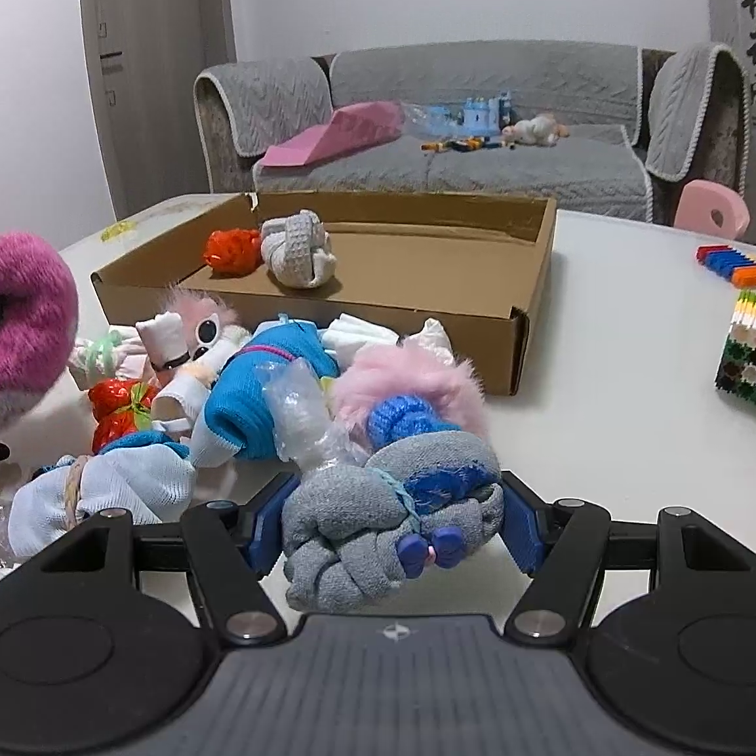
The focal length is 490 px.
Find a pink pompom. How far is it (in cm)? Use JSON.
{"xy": [381, 373], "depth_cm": 19.3}
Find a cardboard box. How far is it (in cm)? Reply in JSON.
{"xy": [461, 260], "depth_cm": 39.4}
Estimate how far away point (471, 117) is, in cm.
144.1
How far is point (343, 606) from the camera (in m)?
0.102
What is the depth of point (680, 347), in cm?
27.4
